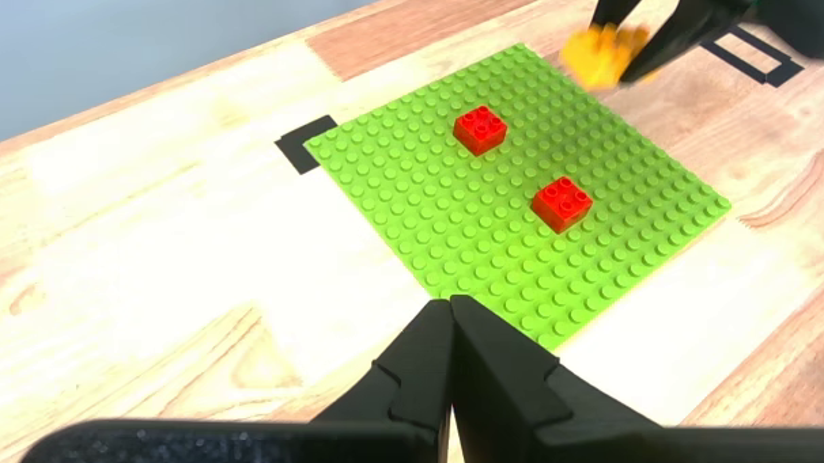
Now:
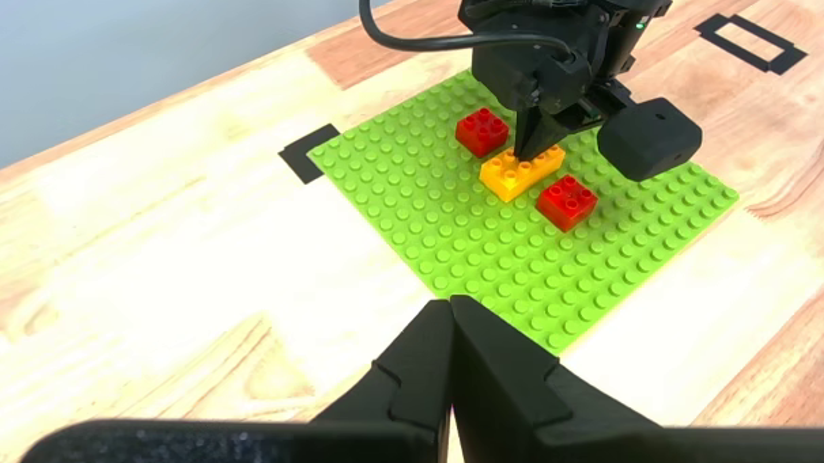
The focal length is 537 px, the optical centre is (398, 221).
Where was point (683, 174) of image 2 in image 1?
[677, 181]
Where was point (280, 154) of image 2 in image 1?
[276, 143]
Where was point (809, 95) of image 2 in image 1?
[804, 109]
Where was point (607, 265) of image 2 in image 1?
[599, 268]
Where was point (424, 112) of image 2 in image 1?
[423, 107]
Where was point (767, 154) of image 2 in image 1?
[761, 164]
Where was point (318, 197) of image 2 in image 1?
[313, 188]
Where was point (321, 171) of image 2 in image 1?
[317, 162]
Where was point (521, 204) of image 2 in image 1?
[516, 203]
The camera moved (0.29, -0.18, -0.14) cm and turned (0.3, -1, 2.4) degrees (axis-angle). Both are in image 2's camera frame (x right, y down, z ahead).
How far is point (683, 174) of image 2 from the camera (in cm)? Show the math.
In image 1: (677, 181)
Lens distortion: small
Corrected for the turn = (677, 181) rotated by (-0.3, 1, -2.4) degrees = (687, 172)
Shift in x = 687 − 683 = 4 px, too small to triangulate
Estimated depth ≈ 44.1 cm
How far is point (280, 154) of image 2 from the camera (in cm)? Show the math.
In image 1: (276, 143)
Lens distortion: small
Corrected for the turn = (276, 143) rotated by (-0.3, 1, -2.4) degrees = (283, 151)
Shift in x = 283 − 280 = 3 px, too small to triangulate
Estimated depth ≈ 45.4 cm
